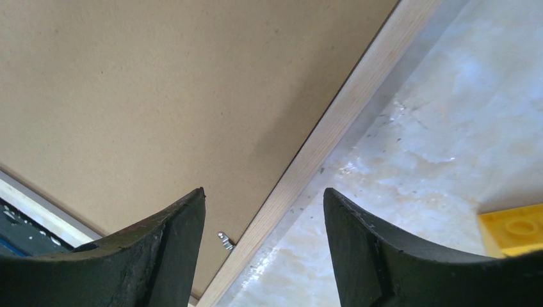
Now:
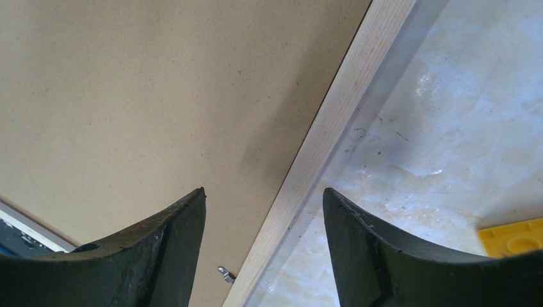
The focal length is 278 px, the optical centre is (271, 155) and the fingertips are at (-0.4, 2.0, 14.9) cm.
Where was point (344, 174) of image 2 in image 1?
[363, 158]
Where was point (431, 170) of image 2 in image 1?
[444, 157]
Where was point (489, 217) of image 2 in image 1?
[490, 202]
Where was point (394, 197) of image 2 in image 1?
[407, 182]
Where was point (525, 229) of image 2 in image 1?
[521, 214]
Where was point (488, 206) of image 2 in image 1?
[490, 192]
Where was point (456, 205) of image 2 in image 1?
[462, 191]
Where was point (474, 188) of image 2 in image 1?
[480, 176]
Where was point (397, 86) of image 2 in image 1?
[424, 77]
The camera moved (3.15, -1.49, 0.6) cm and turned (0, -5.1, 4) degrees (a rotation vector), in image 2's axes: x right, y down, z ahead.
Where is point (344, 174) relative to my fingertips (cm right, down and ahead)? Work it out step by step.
Match in image 1: (363, 158)
Lens distortion: small
Corrected for the turn = (363, 158) rotated by (0, 5.1, -4) degrees = (391, 151)
Disparity in x = 391 - 344 = 47 px
Pixels from centre = 391 - 271 = 120 px
Depth = (focal length * move right - pixels from centre * move ahead) / disparity = (278 * 3.15 - 120 * 0.6) / 47 = (875.7 - 72) / 47 = 803.7 / 47 = 17.1 cm
Right of the camera = (x - centre x) * depth / focal length = (344 - 271) * 17.1 / 278 = 4.5 cm
Down from the camera = (y - centre y) * depth / focal length = (174 - 155) * 17.1 / 278 = 1.2 cm
From the fingertips = (right, down, depth) - fingertips = (4.5, 1.2, 17.1) - (-0.4, 2.0, 14.9) = (4.9, -0.8, 2.2) cm
Would the fingertips close on that exact spot? no
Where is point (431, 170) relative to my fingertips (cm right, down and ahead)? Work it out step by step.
Match in image 1: (444, 157)
Lens distortion: small
Corrected for the turn = (444, 157) rotated by (0, 5.1, -4) degrees = (480, 143)
Disparity in x = 480 - 431 = 49 px
Pixels from centre = 480 - 271 = 209 px
Depth = (focal length * move right - pixels from centre * move ahead) / disparity = (278 * 3.15 - 209 * 0.6) / 49 = (875.7 - 125.4) / 49 = 750.3 / 49 = 15.3 cm
Right of the camera = (x - centre x) * depth / focal length = (431 - 271) * 15.3 / 278 = 8.8 cm
Down from the camera = (y - centre y) * depth / focal length = (170 - 155) * 15.3 / 278 = 0.8 cm
From the fingertips = (right, down, depth) - fingertips = (8.8, 0.8, 15.3) - (-0.4, 2.0, 14.9) = (9.2, -1.2, 0.4) cm
Would the fingertips close on that exact spot? no
